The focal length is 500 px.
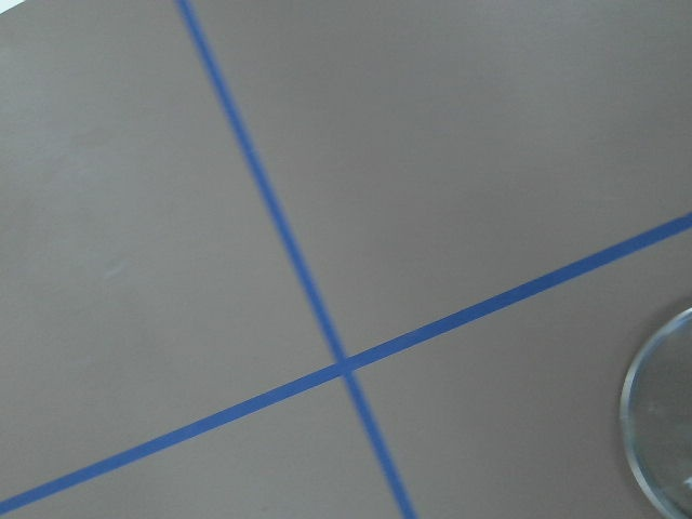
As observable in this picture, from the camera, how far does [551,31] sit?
380mm

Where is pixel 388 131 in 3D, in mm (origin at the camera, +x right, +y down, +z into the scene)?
(33, -101, 390)

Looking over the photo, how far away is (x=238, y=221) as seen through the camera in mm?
400

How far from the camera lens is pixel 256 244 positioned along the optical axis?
1.303ft

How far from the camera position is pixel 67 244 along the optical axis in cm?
41.8

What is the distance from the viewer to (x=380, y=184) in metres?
0.388

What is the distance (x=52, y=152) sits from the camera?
1.400 ft

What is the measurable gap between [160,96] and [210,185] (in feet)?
0.291

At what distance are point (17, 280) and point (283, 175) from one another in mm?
243

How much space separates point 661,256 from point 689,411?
0.107 m

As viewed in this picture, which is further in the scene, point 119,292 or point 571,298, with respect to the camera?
point 119,292

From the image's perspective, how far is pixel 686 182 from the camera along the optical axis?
0.359 metres

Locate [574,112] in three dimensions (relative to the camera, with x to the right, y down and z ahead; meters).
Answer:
(0.170, -0.111, 0.373)

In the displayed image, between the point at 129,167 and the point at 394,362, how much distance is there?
26.9 cm

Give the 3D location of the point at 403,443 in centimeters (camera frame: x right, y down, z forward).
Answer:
(4.3, 13.5, 37.1)

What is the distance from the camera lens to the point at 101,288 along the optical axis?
16.19 inches

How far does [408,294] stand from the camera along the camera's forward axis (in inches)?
14.91

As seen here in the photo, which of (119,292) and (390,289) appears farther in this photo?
(119,292)

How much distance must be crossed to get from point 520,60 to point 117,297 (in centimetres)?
36.9

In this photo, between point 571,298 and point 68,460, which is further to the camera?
point 68,460

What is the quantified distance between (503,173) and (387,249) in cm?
10.3
